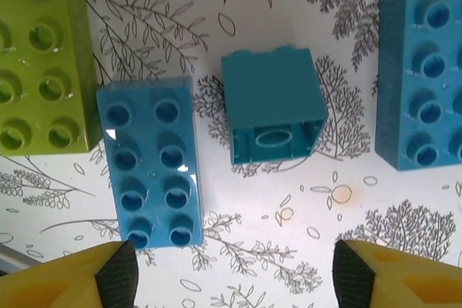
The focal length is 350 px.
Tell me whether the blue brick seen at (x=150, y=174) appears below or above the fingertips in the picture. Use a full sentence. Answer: The blue brick seen at (x=150, y=174) appears above the fingertips in the picture.
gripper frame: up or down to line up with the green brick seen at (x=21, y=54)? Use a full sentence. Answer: In the gripper frame, pointing straight at the green brick seen at (x=21, y=54) requires the gripper to move up.
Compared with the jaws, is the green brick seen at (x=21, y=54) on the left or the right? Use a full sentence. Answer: To bring the tool in line with the green brick seen at (x=21, y=54), nudge it left.
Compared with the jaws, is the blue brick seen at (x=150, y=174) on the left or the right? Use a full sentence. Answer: To bring the tool in line with the blue brick seen at (x=150, y=174), nudge it left.
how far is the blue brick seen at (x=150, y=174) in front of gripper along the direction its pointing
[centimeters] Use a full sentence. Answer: In the gripper's forward direction, the gap from the tips to the blue brick seen at (x=150, y=174) measures 3.5 centimeters.
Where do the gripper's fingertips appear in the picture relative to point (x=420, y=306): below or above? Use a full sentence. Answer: The gripper's fingertips appear above point (x=420, y=306) in the picture.
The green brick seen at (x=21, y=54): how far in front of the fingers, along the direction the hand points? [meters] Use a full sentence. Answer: Only counting the approach direction, the green brick seen at (x=21, y=54) is forward of the fingertip plane by 0.039 meters.
